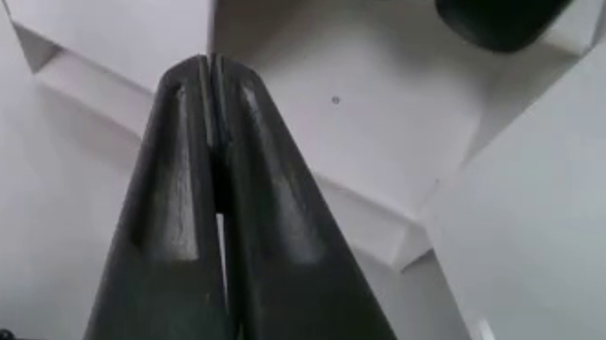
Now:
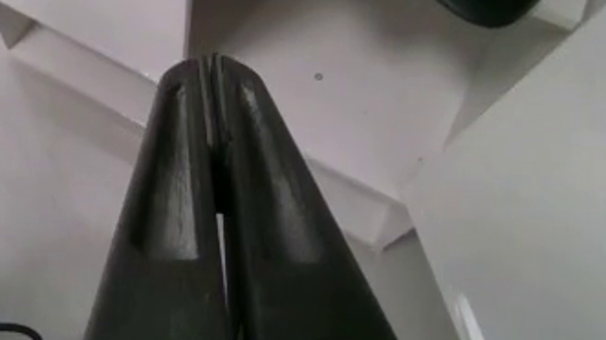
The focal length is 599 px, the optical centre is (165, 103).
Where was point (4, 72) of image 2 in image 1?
[30, 97]
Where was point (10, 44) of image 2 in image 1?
[35, 70]
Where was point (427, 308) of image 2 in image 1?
[445, 331]
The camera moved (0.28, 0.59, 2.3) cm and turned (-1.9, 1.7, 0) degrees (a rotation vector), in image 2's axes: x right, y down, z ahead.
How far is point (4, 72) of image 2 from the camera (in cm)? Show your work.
Match in image 1: (30, 97)
Lens distortion: small
With the camera's turn undone = (30, 97) rotated by (1.9, -1.7, 0) degrees = (11, 77)
Shift in x = 11 - 4 = 7 px, too small to triangulate
Estimated depth ≈ 88.5 cm
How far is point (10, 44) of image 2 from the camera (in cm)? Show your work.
Match in image 1: (35, 70)
Lens distortion: small
With the camera's turn undone = (35, 70) rotated by (1.9, -1.7, 0) degrees = (16, 50)
Shift in x = 16 - 10 = 6 px, too small to triangulate
Estimated depth ≈ 88.6 cm
